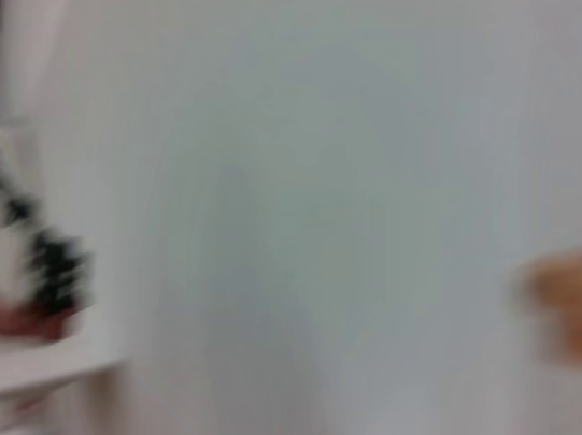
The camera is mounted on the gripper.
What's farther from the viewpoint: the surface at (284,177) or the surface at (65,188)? In terms of distance to the camera, between the surface at (284,177) and the surface at (65,188) the larger belongs to the surface at (65,188).
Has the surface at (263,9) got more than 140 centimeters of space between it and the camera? no
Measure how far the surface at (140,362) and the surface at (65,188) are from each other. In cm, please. A string stretched from the surface at (140,362) to the surface at (65,188) would measure 68.4 centimeters.
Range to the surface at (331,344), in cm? From the lens, the surface at (331,344) is about 83.5 centimeters away.
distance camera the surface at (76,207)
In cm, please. The depth of the surface at (76,207) is 186.6 centimeters.
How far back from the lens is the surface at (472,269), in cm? The surface at (472,269) sits 61.4 centimeters from the camera.
